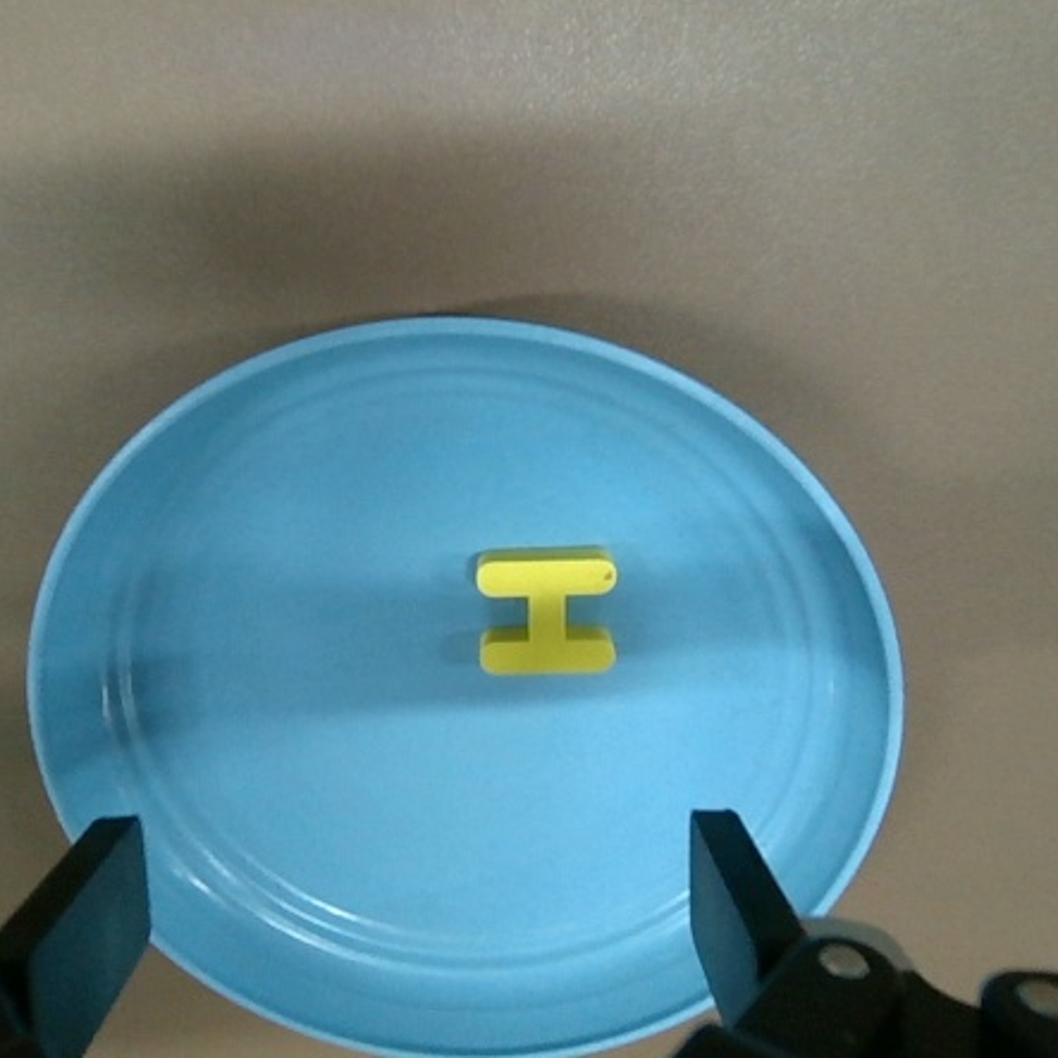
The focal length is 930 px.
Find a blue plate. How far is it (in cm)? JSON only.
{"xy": [414, 853], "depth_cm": 24.6}
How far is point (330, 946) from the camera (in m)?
0.251
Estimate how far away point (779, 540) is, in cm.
20.6
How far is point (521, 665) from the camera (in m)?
0.216
